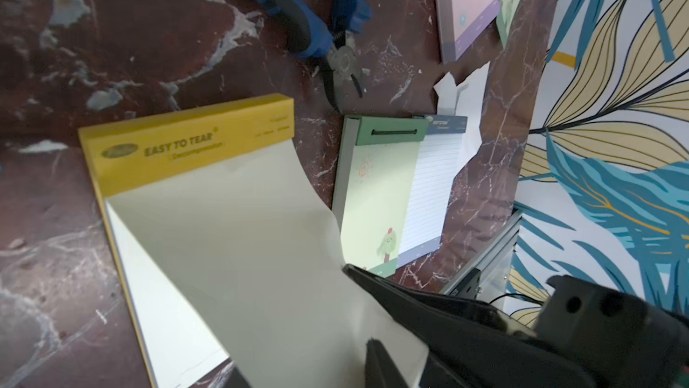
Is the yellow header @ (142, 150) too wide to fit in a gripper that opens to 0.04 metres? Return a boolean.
false
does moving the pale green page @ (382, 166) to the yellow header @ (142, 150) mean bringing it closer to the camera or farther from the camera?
closer
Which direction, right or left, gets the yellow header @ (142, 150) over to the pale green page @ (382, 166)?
right
